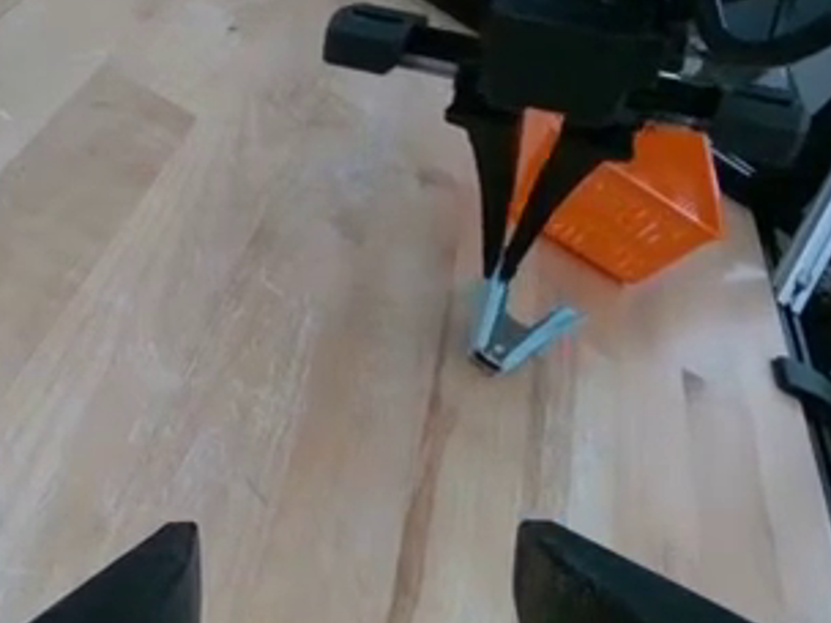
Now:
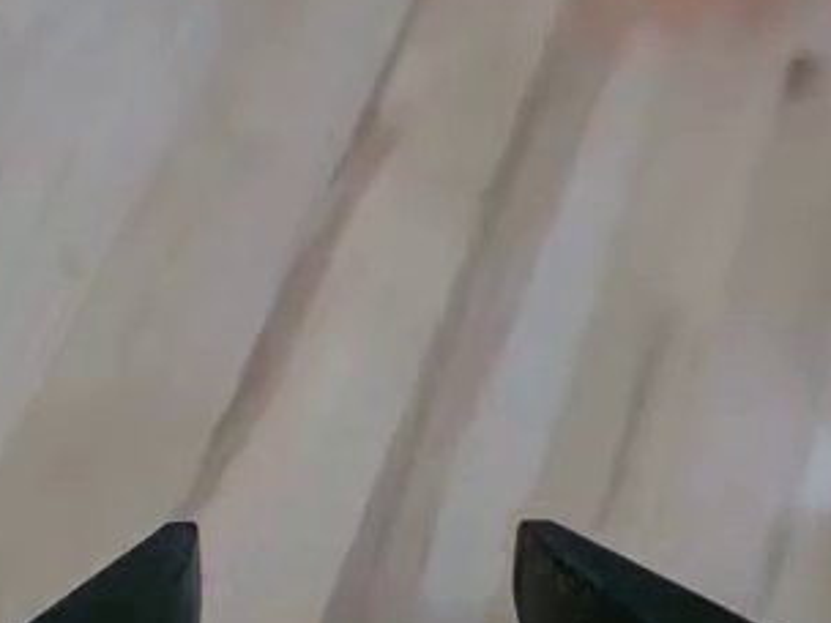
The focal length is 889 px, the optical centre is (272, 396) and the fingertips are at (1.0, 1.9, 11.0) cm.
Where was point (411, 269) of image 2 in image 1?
[490, 509]
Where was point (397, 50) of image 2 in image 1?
[441, 357]
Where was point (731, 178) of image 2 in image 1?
[673, 452]
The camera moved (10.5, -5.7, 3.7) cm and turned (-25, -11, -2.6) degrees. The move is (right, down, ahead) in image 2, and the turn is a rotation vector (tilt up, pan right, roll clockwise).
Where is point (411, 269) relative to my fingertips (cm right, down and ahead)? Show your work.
In image 1: (490, 509)
Lens distortion: small
Corrected for the turn = (490, 509) rotated by (25, 11, 2.6) degrees = (702, 120)
Parallax in x = 702 - 411 = 291 px
Pixels from centre = 702 - 272 = 430 px
Depth = (focal length · move right - pixels from centre · move ahead) / parallax = (889 · 10.5 - 430 · 3.7) / 291 = (9334.5 - 1591) / 291 = 7743.5 / 291 = 26.6 cm
Right of the camera = (x - centre x) · depth / focal length = (411 - 272) · 26.6 / 889 = 4.2 cm
Down from the camera = (y - centre y) · depth / focal length = (269 - 396) · 26.6 / 889 = -3.8 cm
Offset = (right, down, depth) - fingertips = (4.2, -3.8, 26.6) - (1.0, 1.9, 11.0) = (3.2, -5.7, 15.6) cm
Would closing now pinch that exact spot? no
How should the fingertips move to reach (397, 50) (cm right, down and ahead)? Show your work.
In image 1: (441, 357)
Lens distortion: small
Corrected for the turn = (441, 357) rotated by (25, 11, 2.6) degrees = (677, -71)
Parallax in x = 677 - 397 = 280 px
Pixels from centre = 677 - 272 = 405 px
Depth = (focal length · move right - pixels from centre · move ahead) / parallax = (889 · 10.5 - 405 · 3.7) / 280 = (9334.5 - 1498.5) / 280 = 7836 / 280 = 28.0 cm
Right of the camera = (x - centre x) · depth / focal length = (397 - 272) · 28.0 / 889 = 3.9 cm
Down from the camera = (y - centre y) · depth / focal length = (50 - 396) · 28.0 / 889 = -10.9 cm
Offset = (right, down, depth) - fingertips = (3.9, -10.9, 28.0) - (1.0, 1.9, 11.0) = (2.9, -12.8, 17.0) cm
Would closing now pinch that exact spot? no
